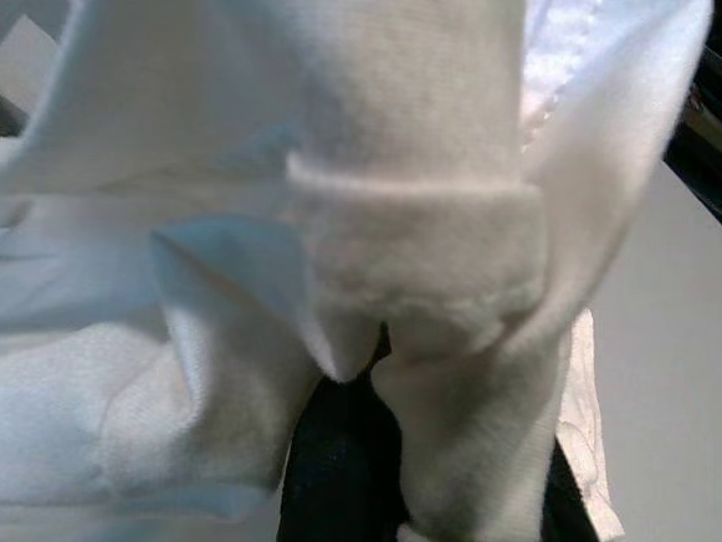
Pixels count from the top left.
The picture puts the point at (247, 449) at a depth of 7.1 centimeters.
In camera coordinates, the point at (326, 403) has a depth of 6.5 centimeters.
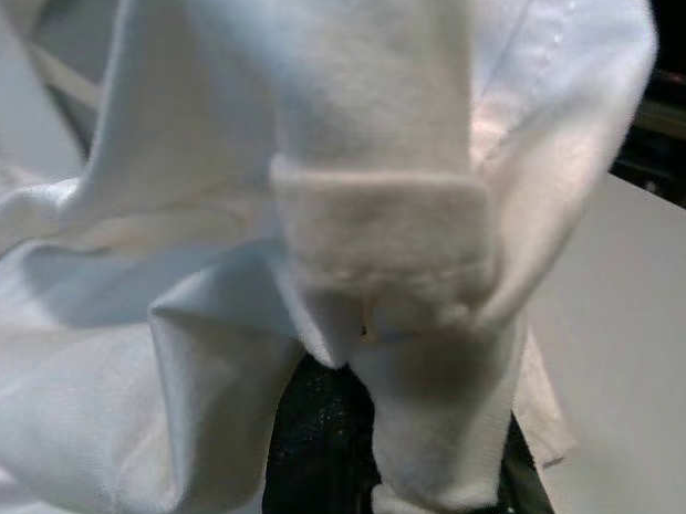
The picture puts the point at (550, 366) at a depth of 27.0 centimeters.
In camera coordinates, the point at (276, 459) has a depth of 6.5 centimeters.
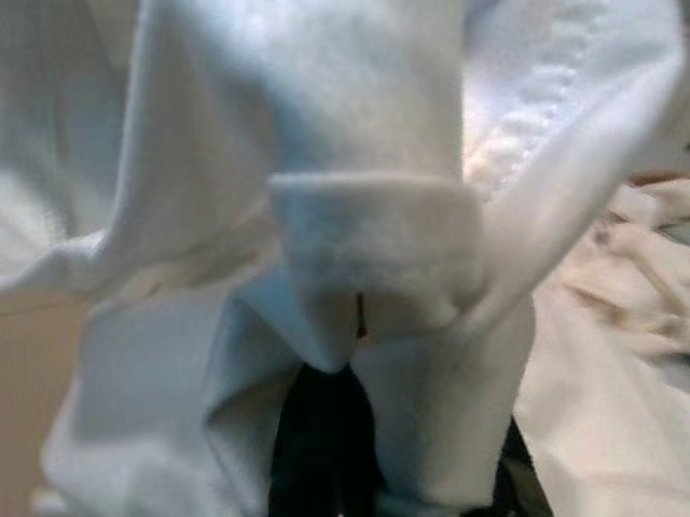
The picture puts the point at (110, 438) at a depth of 10.7 centimeters.
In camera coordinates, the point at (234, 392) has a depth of 6.8 centimeters.
